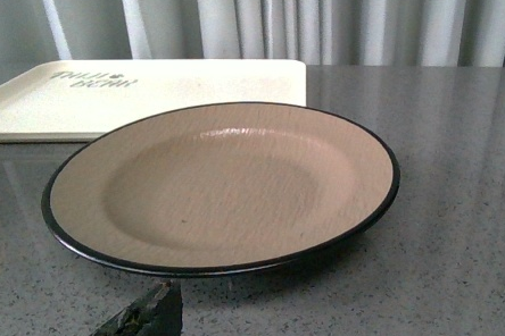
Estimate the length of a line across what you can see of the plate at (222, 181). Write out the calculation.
Real span: about 21.6 cm
Edges: (42, 209), (398, 169)
Span in pixels = sqrt((398 - 42)^2 + (209 - 169)^2) = 358 px
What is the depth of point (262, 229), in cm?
29.7
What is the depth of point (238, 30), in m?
0.685
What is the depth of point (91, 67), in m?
0.674
